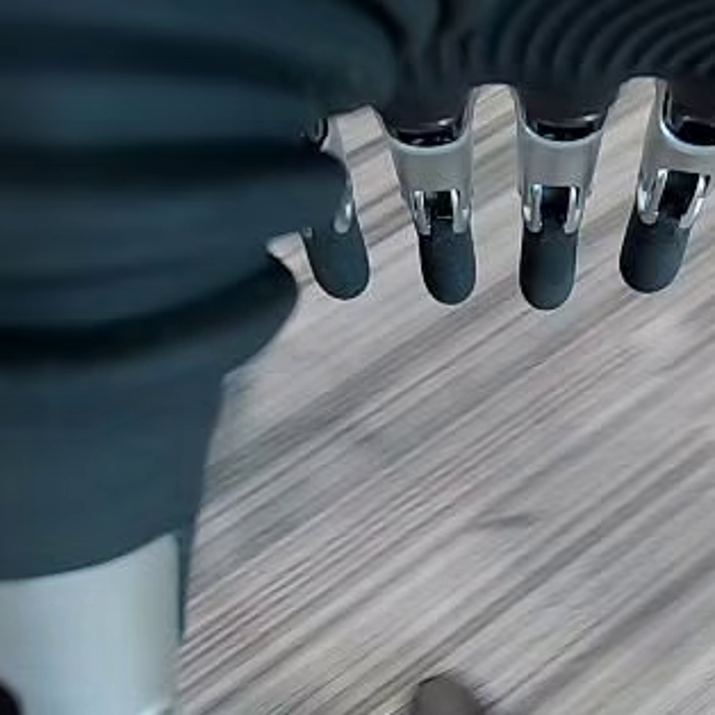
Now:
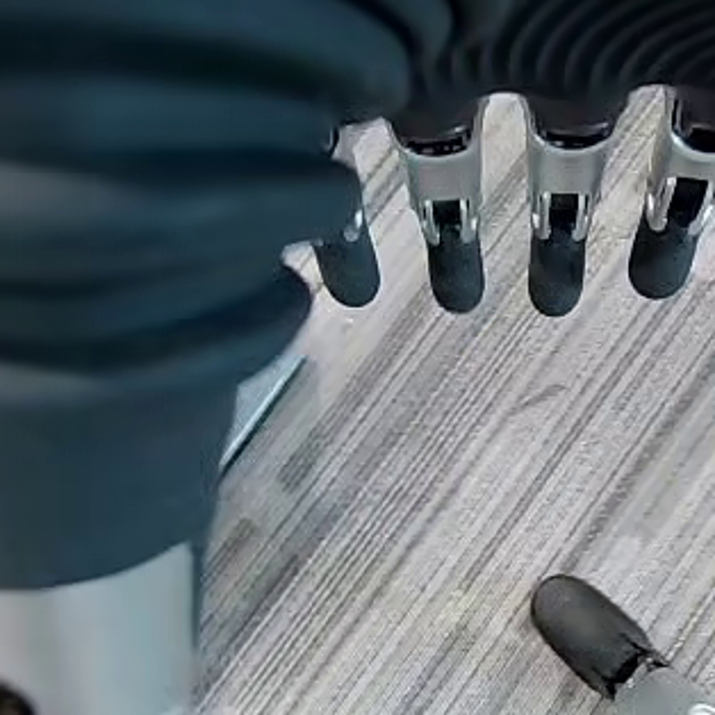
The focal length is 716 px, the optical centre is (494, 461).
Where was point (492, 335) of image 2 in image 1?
[481, 431]
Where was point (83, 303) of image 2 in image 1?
on the gripper
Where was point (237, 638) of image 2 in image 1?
hidden
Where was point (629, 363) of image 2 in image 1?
[625, 521]
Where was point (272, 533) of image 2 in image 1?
hidden
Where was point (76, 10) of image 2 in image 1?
on the gripper
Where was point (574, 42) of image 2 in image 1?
on the gripper
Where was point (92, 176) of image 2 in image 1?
on the gripper
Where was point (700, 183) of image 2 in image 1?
on the gripper
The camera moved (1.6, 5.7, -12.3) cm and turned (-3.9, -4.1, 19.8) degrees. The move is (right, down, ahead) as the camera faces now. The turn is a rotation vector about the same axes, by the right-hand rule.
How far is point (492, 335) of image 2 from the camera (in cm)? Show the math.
In image 1: (481, 431)
Lens distortion: small
Corrected for the turn = (481, 431) rotated by (3.9, 4.1, -19.8) degrees = (514, 380)
Parallax in y = 380 - 335 = 45 px
Pixels from centre = 380 - 461 = -81 px
Depth = (focal length * move down - pixels from centre * move ahead) / parallax = (716 * 5.7 - (-81) * (-12.3)) / 45 = (4081.2 - 996.3) / 45 = 3084.9 / 45 = 68.6 cm
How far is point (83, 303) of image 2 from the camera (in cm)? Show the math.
In image 1: it moves with the camera, so can't triangulate
Estimated depth ~ 5.0 cm
